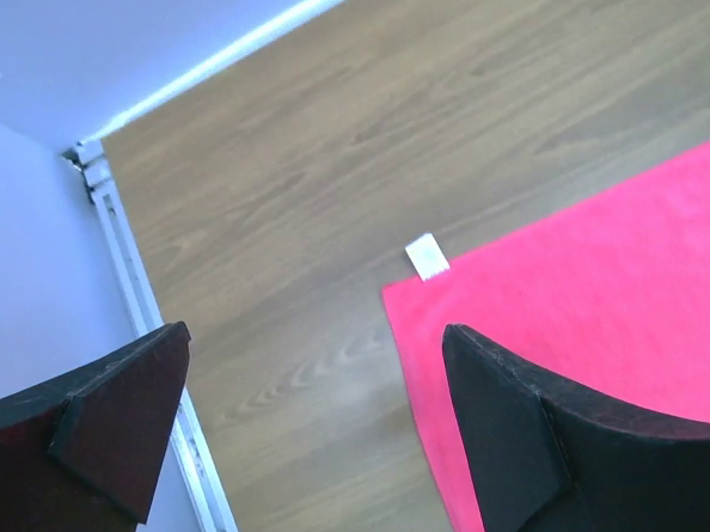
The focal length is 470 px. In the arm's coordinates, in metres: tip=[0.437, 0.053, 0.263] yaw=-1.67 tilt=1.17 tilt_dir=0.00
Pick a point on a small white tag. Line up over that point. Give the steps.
Small white tag: pixel (423, 251)
Spot straight below the gripper: (398, 380)
Offset right in the picture ≈ 0.027 m
Offset up in the picture ≈ 0.105 m
Picture right, in the arm's axes = (cos(yaw), sin(yaw)) = (cos(-1.67), sin(-1.67)) = (-0.099, -0.995)
Picture up, in the arm's axes = (-sin(yaw), cos(yaw)) = (0.995, -0.099)
Move = offset right × picture right + offset up × picture up = 0.027 × (-0.099, -0.995) + 0.105 × (0.995, -0.099) = (0.102, -0.037) m
Target = tip + move = (0.437, 0.053) + (0.102, -0.037) = (0.539, 0.016) m
Length of the move = √(0.102² + (-0.037)²) = 0.109 m
Already lined up (within 0.02 m)? 0.109 ≥ 0.02, so no
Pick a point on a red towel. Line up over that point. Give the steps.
Red towel: pixel (597, 292)
Spot straight below the gripper: (398, 380)
Offset right in the picture ≈ 0.156 m
Offset up in the picture ≈ 0.063 m
Picture right, in the arm's axes = (cos(yaw), sin(yaw)) = (cos(-1.67), sin(-1.67)) = (-0.099, -0.995)
Picture up, in the arm's axes = (-sin(yaw), cos(yaw)) = (0.995, -0.099)
Move = offset right × picture right + offset up × picture up = 0.156 × (-0.099, -0.995) + 0.063 × (0.995, -0.099) = (0.047, -0.161) m
Target = tip + move = (0.437, 0.053) + (0.047, -0.161) = (0.484, -0.108) m
Length of the move = √(0.047² + (-0.161)²) = 0.168 m
Already lined up (within 0.02 m)? 0.168 ≥ 0.02, so no
